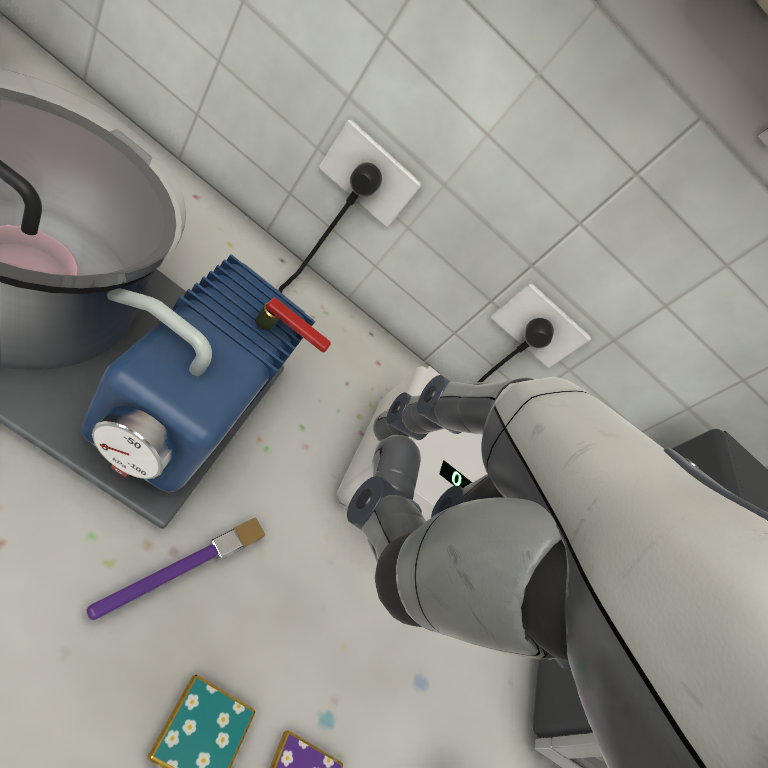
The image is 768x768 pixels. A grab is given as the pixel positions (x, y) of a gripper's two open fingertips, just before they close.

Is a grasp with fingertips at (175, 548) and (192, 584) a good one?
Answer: Yes

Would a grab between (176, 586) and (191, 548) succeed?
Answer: No

